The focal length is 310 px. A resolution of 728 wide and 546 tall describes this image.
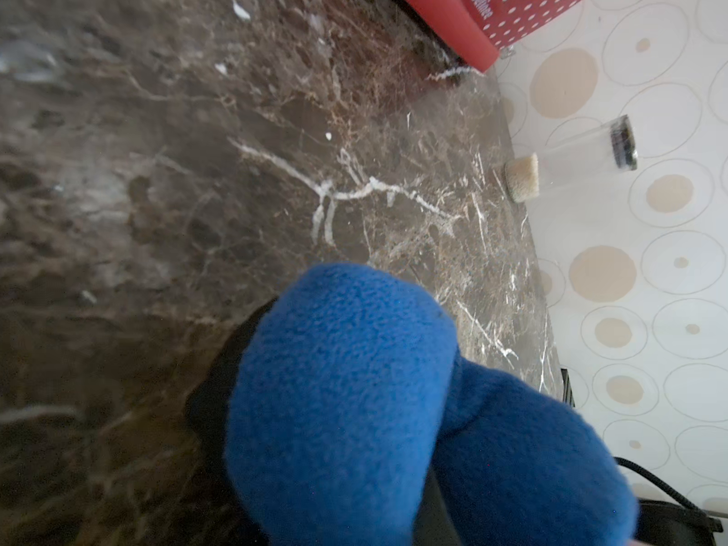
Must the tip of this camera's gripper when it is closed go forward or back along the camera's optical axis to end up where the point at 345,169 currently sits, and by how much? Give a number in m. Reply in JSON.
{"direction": "forward", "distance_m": 0.070}

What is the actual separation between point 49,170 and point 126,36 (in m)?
0.047

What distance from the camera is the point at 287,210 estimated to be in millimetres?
132

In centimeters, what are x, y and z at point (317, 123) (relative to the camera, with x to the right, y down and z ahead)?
(-2.3, -7.0, 15.5)

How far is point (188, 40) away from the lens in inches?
4.34

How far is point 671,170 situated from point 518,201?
260 millimetres

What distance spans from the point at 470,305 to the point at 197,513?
0.235m

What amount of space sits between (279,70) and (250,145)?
43 mm

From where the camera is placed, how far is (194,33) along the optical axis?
0.368ft

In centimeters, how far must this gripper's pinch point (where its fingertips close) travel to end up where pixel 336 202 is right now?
10.5

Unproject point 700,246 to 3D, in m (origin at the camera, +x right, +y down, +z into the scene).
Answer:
(0.555, -0.041, 0.478)

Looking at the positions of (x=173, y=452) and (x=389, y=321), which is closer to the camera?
(x=389, y=321)

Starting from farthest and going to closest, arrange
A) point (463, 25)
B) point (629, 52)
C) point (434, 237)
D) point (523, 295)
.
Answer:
point (629, 52), point (523, 295), point (463, 25), point (434, 237)

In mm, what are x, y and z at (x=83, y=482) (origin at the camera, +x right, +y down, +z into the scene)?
(-65, 46, 74)

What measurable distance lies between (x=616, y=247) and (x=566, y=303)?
0.132 m

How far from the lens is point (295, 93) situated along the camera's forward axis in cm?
14.6

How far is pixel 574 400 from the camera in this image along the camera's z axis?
0.644m

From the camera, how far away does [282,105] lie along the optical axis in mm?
139

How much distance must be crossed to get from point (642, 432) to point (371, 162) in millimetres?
770

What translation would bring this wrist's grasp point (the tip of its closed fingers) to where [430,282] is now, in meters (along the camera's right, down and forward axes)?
(0.044, -0.044, 0.126)

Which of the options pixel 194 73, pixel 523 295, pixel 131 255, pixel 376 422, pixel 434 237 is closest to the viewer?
pixel 376 422

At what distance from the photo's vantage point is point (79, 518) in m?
0.073

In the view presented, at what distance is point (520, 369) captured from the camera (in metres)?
0.367

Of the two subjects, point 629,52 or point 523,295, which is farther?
point 629,52

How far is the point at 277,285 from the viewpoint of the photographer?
0.403 ft

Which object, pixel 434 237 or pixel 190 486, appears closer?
pixel 190 486

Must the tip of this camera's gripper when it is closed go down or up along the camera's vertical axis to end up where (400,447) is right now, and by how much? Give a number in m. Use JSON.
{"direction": "up", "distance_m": 0.020}
